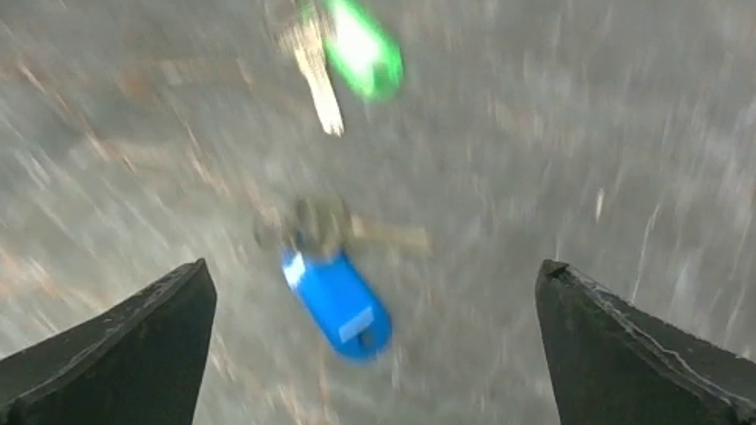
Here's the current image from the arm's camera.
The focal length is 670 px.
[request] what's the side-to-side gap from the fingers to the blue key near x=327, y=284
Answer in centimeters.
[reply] left by 1.7
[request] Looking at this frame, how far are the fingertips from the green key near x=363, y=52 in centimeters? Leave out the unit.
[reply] 12.8
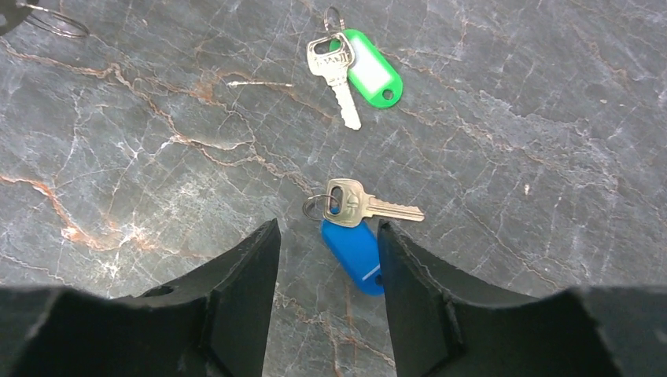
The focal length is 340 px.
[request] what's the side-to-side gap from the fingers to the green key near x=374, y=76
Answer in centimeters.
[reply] right by 2.4
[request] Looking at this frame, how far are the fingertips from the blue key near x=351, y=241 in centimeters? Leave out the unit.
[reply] 2.3
